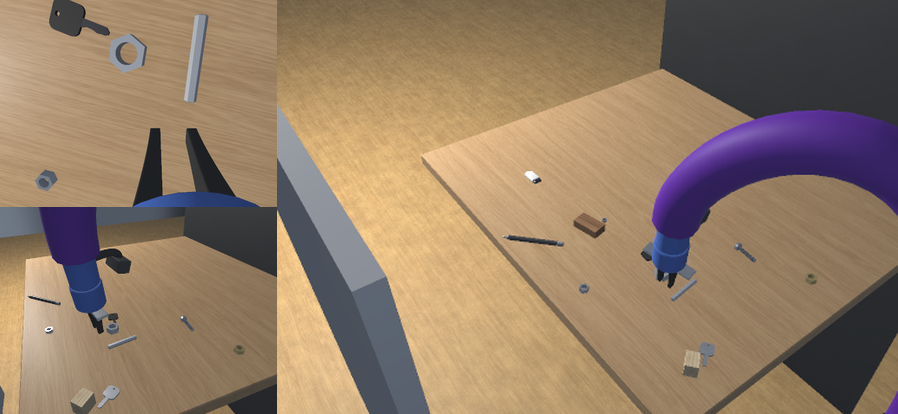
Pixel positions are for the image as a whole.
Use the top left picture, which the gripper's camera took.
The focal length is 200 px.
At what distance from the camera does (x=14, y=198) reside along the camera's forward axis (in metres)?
0.226

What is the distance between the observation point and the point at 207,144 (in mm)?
171

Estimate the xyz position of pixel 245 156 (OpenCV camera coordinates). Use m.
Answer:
(0.093, 0.046, 0.168)

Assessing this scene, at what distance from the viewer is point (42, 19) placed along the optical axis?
0.549 feet

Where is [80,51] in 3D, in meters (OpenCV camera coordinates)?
(-0.048, -0.044, 0.169)

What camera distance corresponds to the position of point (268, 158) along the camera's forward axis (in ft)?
0.539

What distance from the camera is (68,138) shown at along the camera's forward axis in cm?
19.4

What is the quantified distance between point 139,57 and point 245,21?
0.084 m

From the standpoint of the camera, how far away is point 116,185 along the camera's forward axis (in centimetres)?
19.9

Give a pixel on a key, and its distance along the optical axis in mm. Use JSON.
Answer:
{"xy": [72, 18], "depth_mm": 159}

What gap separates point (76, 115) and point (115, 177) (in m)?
0.071

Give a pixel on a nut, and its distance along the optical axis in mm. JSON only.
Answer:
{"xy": [117, 56], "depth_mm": 154}

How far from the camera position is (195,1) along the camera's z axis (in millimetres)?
142

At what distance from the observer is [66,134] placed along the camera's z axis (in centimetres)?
19.3
